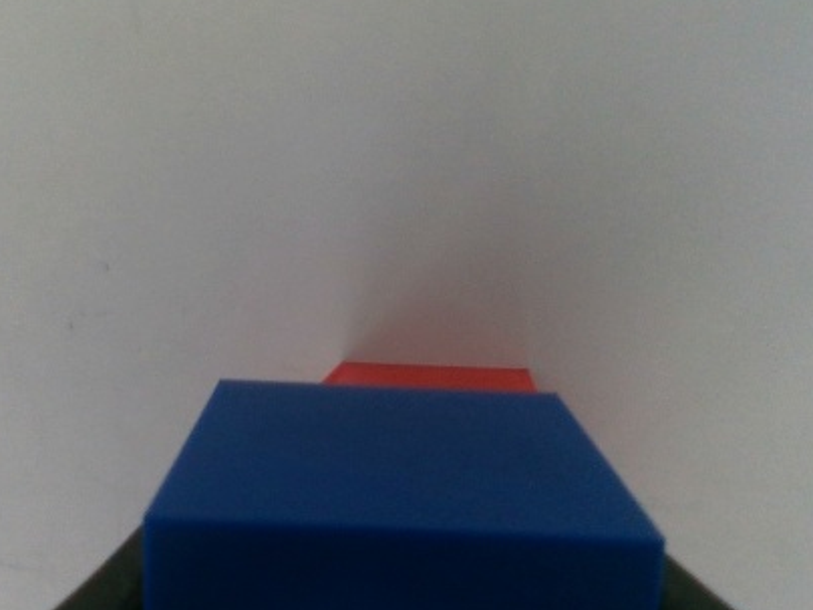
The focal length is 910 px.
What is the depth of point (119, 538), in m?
0.242
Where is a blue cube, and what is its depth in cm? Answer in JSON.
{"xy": [405, 554], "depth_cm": 9.9}
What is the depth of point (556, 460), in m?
0.122
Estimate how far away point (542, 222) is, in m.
0.225
